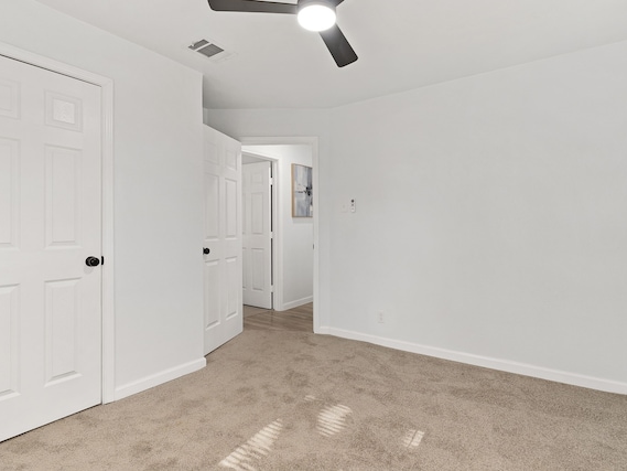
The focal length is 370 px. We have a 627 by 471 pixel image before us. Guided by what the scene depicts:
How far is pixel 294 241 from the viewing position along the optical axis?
5234mm

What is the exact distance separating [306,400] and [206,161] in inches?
82.5

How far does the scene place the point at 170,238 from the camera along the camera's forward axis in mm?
2729

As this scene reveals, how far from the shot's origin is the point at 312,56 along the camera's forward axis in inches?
105

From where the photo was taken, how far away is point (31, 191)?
6.63ft

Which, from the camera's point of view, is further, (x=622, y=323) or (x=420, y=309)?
(x=420, y=309)

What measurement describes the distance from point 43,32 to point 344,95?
2.25 meters

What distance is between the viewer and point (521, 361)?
281 cm

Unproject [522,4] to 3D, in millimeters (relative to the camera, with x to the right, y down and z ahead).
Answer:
(1137, -1250, 2033)

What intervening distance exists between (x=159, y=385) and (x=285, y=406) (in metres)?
0.96

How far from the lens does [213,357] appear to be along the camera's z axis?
3168 millimetres

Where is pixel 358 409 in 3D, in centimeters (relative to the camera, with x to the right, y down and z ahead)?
(27, 105, 225)

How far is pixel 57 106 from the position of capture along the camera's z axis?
2127 mm

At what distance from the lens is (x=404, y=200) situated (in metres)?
3.36

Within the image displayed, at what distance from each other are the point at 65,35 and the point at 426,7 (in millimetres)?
2055

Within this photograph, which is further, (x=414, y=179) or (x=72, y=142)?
(x=414, y=179)

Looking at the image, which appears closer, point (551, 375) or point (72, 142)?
point (72, 142)

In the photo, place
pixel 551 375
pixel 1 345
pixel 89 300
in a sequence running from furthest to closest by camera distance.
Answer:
pixel 551 375 > pixel 89 300 > pixel 1 345

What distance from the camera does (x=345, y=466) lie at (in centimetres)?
171

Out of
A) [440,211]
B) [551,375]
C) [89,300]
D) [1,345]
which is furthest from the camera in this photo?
[440,211]

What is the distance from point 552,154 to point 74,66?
125 inches

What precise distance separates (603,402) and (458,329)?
1.00m

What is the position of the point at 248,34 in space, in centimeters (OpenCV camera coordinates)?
(-41, -126, 236)
